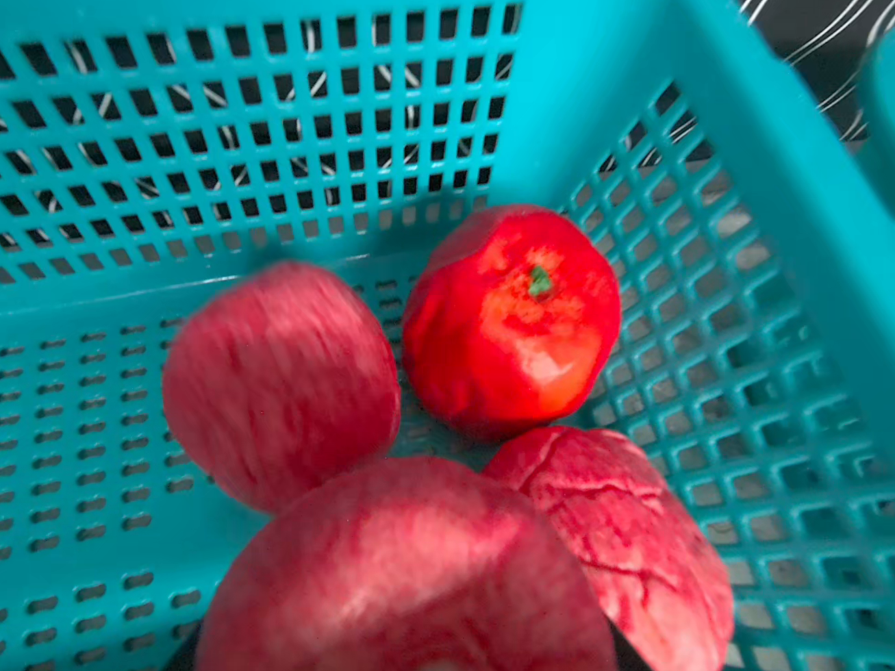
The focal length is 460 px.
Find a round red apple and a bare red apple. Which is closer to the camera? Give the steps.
Round red apple: at (279, 372), depth ≈ 11.7 cm
Bare red apple: at (370, 606), depth ≈ 6.1 cm
Depths: 6.1 < 11.7
Answer: bare red apple
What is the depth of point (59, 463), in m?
0.166
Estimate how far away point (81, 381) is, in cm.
17.7
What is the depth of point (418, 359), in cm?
14.9
